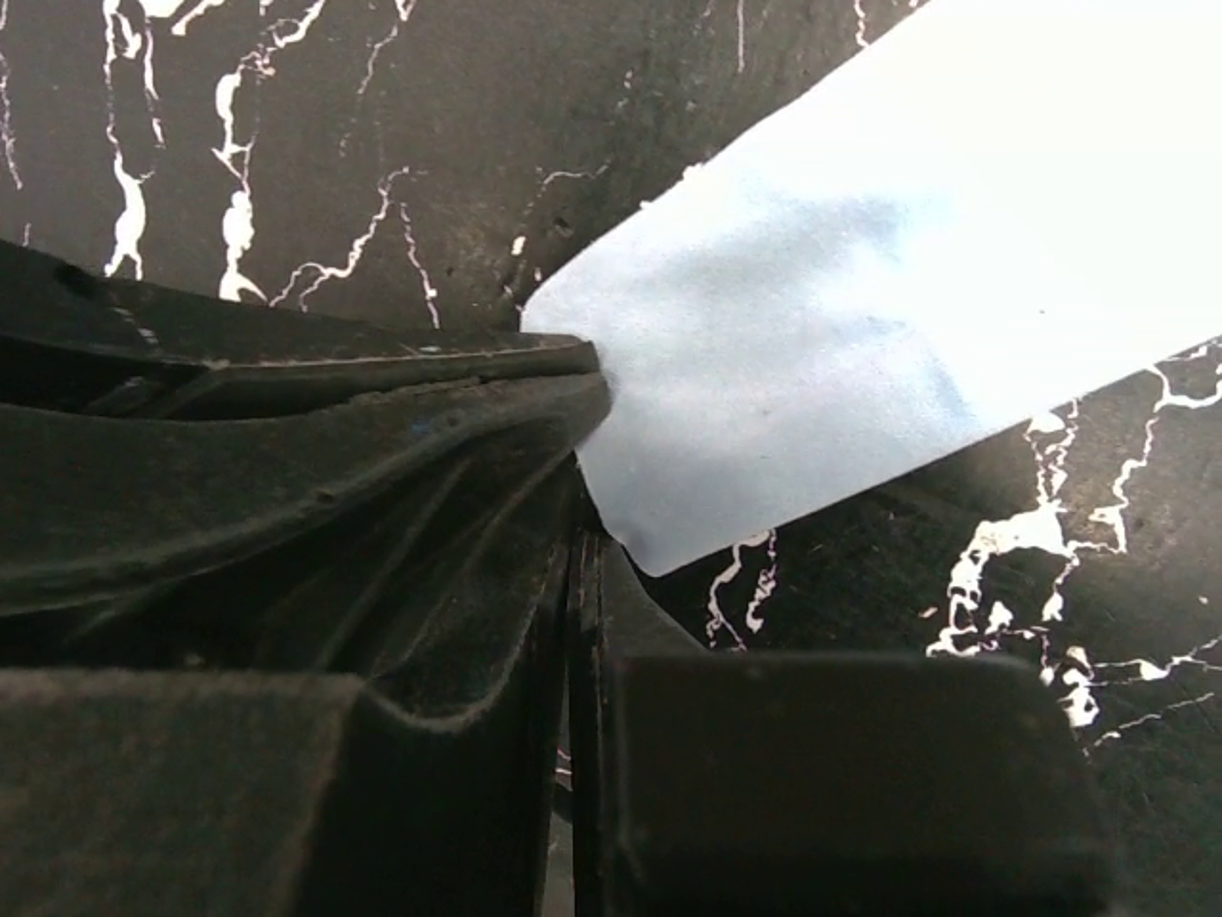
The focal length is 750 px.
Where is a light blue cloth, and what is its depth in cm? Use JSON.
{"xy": [969, 234], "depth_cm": 11.5}
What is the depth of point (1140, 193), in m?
0.106
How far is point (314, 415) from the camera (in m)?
0.090
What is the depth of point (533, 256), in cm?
14.3
